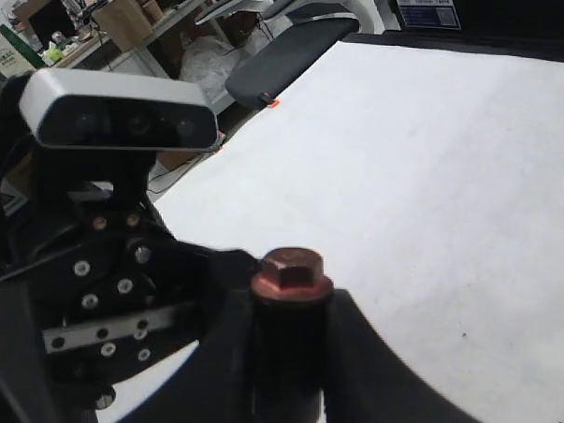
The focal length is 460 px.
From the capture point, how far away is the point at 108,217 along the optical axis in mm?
175

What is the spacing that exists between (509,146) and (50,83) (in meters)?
0.406

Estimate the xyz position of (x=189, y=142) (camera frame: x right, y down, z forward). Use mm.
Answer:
(-35, -26, 173)

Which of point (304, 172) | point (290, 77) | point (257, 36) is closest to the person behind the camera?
point (304, 172)

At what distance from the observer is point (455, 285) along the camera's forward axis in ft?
1.208

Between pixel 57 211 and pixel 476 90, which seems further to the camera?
pixel 476 90

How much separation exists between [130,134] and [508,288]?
0.299m

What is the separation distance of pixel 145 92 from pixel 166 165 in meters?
2.424

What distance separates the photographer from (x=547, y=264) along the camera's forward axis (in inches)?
13.43

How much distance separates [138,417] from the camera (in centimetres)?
6.9

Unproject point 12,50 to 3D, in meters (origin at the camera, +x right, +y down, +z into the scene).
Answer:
(-1.428, -0.857, 2.448)

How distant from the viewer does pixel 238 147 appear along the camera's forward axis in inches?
28.24

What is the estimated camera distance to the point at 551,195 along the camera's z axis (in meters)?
0.376

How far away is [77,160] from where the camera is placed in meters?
0.174

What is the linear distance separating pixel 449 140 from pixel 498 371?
0.813 ft

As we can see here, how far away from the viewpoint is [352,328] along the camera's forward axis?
98mm

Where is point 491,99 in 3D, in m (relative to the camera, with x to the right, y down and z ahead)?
(0.223, -0.119, 0.486)

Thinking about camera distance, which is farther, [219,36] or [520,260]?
[219,36]

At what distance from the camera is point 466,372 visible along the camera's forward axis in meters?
0.322

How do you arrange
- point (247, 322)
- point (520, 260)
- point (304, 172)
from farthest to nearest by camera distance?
point (304, 172) > point (520, 260) > point (247, 322)

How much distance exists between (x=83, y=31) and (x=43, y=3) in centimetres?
35.9

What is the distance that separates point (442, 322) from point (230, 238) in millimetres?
287

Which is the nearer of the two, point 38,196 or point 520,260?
point 38,196
